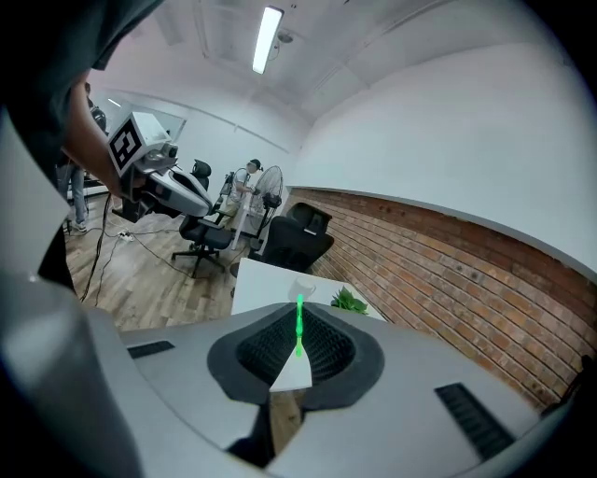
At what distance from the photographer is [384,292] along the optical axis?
778 millimetres

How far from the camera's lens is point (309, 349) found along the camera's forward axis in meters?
0.091

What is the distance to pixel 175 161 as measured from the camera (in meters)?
0.193

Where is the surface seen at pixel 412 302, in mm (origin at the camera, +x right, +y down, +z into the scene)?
(636, 369, 611)

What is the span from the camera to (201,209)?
0.195m

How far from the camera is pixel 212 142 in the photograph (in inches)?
93.86

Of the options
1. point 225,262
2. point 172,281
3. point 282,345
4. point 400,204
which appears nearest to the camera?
point 282,345

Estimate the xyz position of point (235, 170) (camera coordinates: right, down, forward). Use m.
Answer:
(-1.351, -1.430, 2.725)

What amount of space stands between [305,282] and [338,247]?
2.608 feet

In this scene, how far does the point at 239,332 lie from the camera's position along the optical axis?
0.211 feet

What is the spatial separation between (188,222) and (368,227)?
5.700 ft

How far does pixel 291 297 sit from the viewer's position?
570 millimetres

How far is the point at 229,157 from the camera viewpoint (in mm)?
2613

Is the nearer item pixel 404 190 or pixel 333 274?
pixel 404 190

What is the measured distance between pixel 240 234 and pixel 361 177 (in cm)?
253.8

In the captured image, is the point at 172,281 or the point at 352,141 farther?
the point at 352,141

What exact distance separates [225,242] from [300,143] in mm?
2963

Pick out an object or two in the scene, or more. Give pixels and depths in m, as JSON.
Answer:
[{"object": "stick", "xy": [299, 327], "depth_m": 0.102}]
